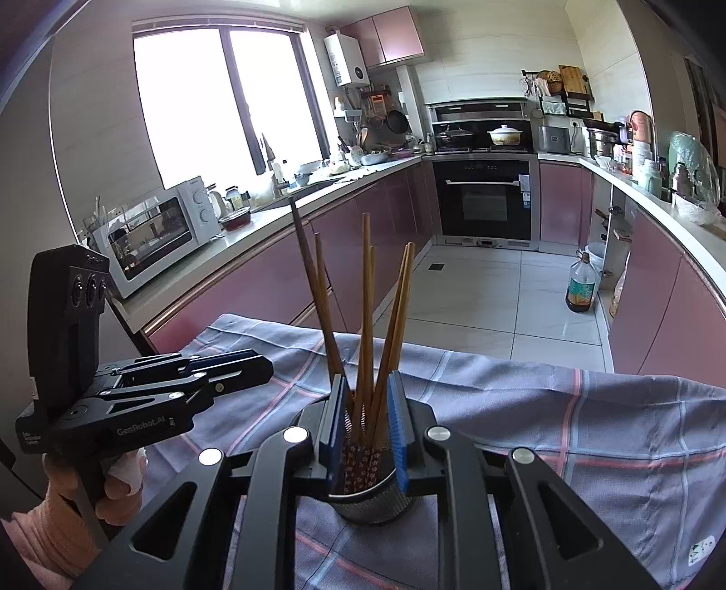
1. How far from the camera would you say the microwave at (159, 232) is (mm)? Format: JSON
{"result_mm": 712}
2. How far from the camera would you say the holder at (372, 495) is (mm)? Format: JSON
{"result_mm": 138}
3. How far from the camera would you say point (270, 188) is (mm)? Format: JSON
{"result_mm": 1410}
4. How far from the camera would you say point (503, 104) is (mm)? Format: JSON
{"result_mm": 1666}
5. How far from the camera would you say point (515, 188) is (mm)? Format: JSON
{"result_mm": 1727}
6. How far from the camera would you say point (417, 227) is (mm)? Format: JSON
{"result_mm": 2039}
